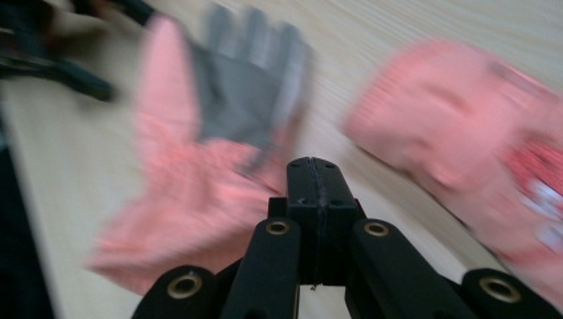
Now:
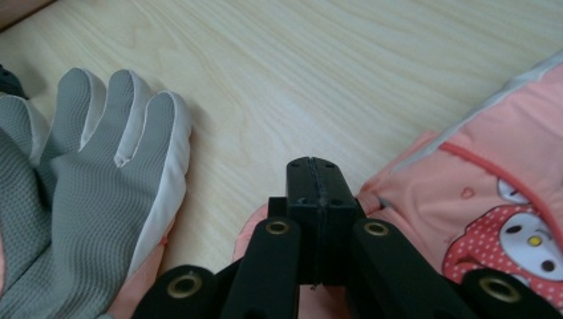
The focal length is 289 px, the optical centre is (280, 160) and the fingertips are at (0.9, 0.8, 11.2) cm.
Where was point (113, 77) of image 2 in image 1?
[240, 10]
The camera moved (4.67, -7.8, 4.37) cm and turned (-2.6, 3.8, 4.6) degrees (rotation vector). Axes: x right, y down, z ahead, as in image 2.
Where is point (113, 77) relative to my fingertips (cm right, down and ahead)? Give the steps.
In image 1: (240, 10)
Lens distortion: small
Without the rotation = (240, 10) rotated by (2.6, -3.8, -4.6) degrees = (206, -5)
Disparity in x = 206 − 113 = 93 px
Pixels from centre = 206 − 280 = -74 px
Depth = (focal length × move right − pixels from centre × move ahead) ÷ disparity = (289 × 4.67 − (-74) × 4.37) ÷ 93 = (1349.63 − (-323.38)) ÷ 93 = 1673.01 ÷ 93 = 18.0 cm
Right of the camera = (x − centre x) × depth ÷ focal length = (113 − 280) × 18.0 ÷ 289 = -10.4 cm
Down from the camera = (y − centre y) × depth ÷ focal length = (77 − 160) × 18.0 ÷ 289 = -5.2 cm
Offset = (right, down, depth) − fingertips = (-10.4, -5.2, 18.0) − (0.9, 0.8, 11.2) = (-11.3, -6.0, 6.8) cm
Between the fingers? no
